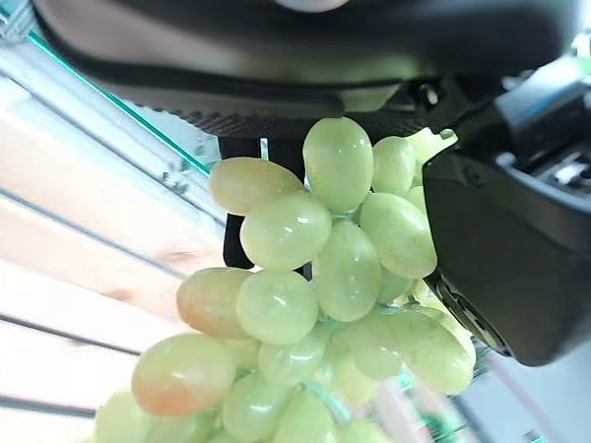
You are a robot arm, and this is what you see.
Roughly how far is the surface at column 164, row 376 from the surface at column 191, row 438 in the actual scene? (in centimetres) 2.1 centimetres.
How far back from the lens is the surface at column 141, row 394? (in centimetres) 7.0 centimetres.
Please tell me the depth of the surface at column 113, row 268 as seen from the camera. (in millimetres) 332 millimetres.
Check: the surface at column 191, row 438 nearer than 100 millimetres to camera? Yep.
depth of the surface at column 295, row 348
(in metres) 0.079 metres.
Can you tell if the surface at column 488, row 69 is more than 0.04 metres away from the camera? Yep.
